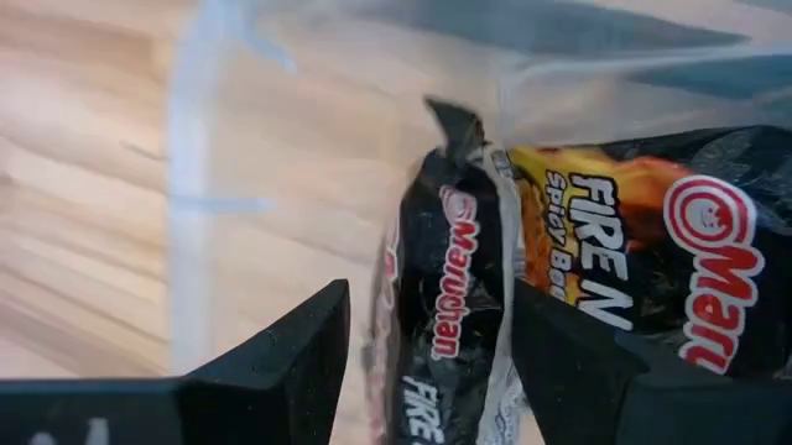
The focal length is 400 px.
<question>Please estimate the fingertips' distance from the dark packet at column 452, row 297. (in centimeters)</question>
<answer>1.8</answer>
